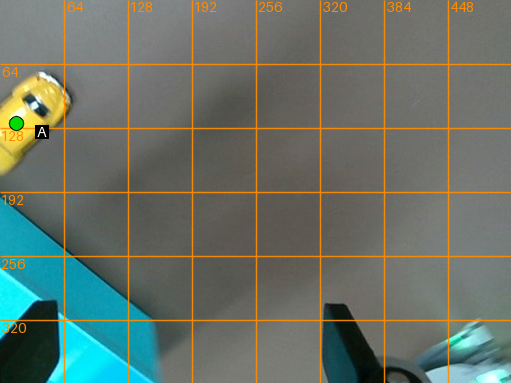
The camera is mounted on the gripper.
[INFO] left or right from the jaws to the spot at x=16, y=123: left
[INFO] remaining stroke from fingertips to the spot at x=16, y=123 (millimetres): 241
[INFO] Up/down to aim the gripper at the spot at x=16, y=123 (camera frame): up
